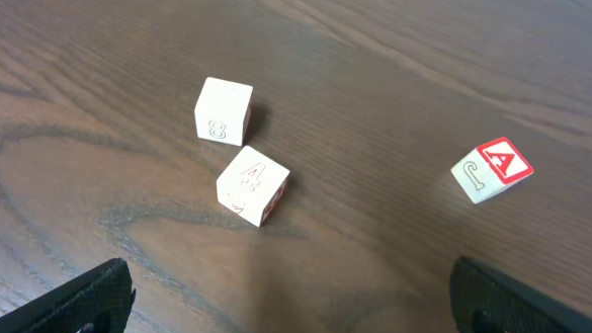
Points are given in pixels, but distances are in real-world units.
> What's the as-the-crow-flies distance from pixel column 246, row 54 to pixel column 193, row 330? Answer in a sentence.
Measured point to point, pixel column 246, row 54 and pixel column 193, row 330 are 202 mm apart.
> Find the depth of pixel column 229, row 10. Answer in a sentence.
Pixel column 229, row 10 has a depth from the camera of 288 mm.
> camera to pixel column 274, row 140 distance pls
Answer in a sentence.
Pixel column 274, row 140 appears at a camera distance of 228 mm.
